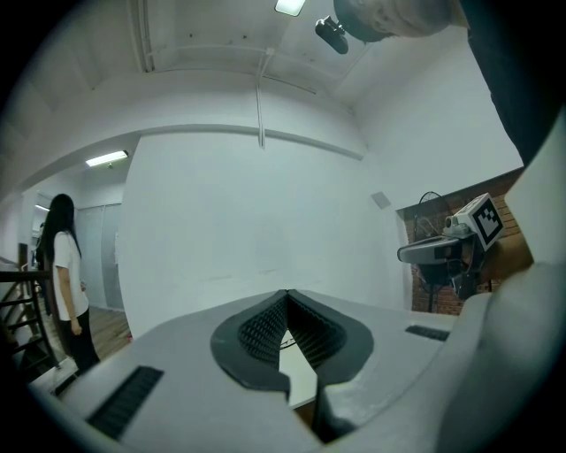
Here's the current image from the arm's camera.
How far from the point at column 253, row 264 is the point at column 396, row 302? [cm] Approx. 161.2 cm
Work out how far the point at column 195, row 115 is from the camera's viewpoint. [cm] Approx. 77.8 cm
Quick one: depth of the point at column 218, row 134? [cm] Approx. 88.4 cm
